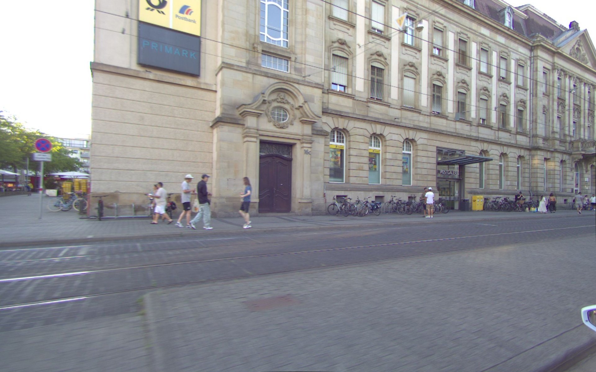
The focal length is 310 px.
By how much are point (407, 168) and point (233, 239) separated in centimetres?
1917

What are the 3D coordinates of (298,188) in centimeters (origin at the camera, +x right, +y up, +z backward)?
(-13, -4, -1763)

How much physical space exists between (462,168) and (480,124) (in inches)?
192

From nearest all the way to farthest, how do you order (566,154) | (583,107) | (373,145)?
1. (373,145)
2. (566,154)
3. (583,107)

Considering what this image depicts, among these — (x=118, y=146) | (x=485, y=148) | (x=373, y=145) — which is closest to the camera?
(x=118, y=146)

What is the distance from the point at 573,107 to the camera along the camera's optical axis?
37512 mm

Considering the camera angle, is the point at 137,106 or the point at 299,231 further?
the point at 137,106

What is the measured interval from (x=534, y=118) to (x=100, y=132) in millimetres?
39242

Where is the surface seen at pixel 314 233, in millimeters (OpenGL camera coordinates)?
(489, -1458, -10311)

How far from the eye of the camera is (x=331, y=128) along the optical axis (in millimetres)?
20685

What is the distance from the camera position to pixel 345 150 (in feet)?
68.4

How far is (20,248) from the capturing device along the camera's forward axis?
6.94m

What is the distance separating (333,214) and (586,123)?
42785 mm

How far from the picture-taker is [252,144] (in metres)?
16.0

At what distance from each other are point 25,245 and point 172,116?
9912 mm

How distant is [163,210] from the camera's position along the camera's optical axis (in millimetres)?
11752

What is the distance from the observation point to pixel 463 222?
48.1ft

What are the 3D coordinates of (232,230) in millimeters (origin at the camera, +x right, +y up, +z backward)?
(-2234, -1330, -10082)

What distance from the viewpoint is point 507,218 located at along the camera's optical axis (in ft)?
59.9

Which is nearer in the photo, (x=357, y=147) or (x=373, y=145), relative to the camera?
(x=357, y=147)

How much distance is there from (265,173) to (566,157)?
37.9m

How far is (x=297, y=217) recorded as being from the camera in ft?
49.6

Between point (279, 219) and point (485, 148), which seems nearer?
point (279, 219)
